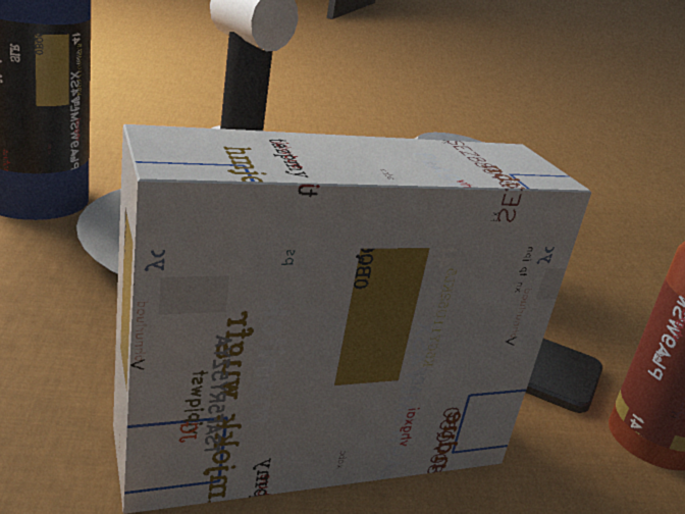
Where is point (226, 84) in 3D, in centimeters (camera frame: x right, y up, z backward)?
(-11.2, 16.7, -73.2)

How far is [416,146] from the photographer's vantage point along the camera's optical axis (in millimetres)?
377

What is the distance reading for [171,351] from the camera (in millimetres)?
326

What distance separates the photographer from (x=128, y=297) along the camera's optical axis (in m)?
0.32

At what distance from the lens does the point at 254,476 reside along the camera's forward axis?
1.238 feet

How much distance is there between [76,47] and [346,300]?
0.35 metres

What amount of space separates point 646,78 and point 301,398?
1.55 m

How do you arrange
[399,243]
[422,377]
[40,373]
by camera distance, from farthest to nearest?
[40,373] > [422,377] > [399,243]

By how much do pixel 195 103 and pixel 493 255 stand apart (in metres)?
0.68

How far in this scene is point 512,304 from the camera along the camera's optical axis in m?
0.38

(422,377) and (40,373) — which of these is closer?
(422,377)

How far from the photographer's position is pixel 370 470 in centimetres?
40.3

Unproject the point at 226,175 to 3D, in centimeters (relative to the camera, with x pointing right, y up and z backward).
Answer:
(-4.6, 3.2, -30.2)

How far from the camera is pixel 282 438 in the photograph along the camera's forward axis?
0.37m

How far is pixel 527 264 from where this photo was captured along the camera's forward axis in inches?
14.53

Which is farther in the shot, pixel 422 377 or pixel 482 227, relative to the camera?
pixel 422 377

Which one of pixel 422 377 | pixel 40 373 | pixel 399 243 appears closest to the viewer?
pixel 399 243

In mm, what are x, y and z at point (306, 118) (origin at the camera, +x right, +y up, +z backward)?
(-47, 178, -977)

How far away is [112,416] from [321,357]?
5.55 inches

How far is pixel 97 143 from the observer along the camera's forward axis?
78.2 centimetres

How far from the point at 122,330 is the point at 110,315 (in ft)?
0.54

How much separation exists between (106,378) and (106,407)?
26mm

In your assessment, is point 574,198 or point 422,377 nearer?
point 574,198
